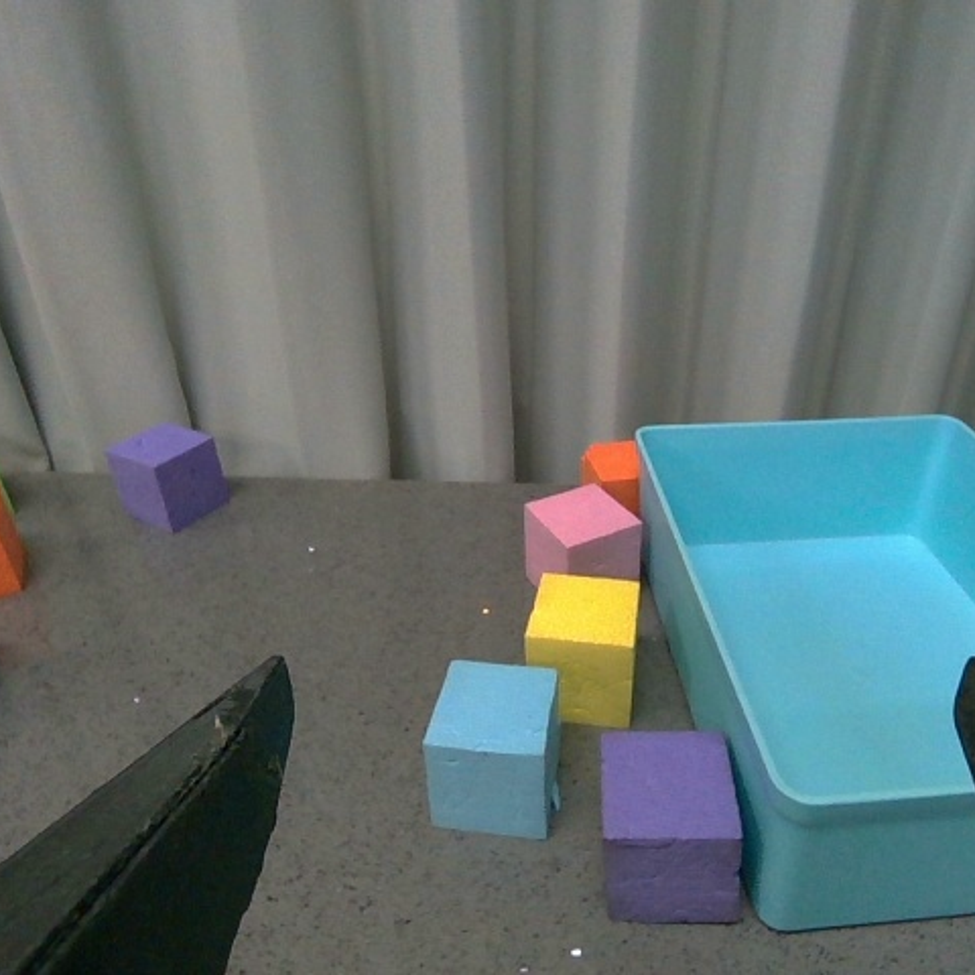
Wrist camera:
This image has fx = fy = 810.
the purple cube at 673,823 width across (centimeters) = 5.6
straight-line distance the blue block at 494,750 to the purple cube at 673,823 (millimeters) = 88
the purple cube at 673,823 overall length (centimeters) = 8.3
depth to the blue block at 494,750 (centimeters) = 37.6
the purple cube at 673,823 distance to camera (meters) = 0.338
